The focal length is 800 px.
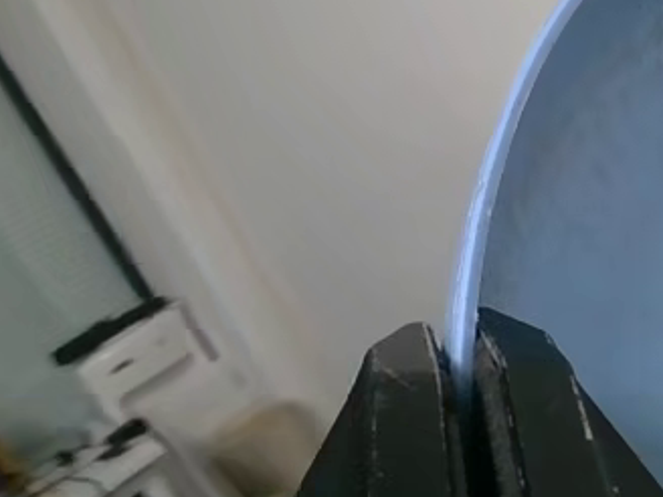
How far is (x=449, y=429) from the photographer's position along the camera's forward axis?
0.072 metres

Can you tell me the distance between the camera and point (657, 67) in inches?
5.07

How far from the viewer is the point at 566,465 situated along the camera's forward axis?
66 mm

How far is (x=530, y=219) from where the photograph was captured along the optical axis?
115 mm

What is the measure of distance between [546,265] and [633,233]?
0.020 m

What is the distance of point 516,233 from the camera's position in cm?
11.3

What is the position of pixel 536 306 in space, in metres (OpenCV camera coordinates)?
(0.030, 0.008, 0.115)

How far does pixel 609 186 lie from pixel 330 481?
0.078 metres

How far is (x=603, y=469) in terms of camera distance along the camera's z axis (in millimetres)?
66

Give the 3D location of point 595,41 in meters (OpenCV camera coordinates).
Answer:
(0.039, -0.031, 0.118)

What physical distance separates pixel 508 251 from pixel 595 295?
2.0cm

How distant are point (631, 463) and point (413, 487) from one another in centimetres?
1.9

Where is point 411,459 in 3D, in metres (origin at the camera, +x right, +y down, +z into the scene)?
(0.007, 0.018, 0.067)

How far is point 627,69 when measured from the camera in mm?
125

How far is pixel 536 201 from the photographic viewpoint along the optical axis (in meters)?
0.116

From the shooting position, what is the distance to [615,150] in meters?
0.125
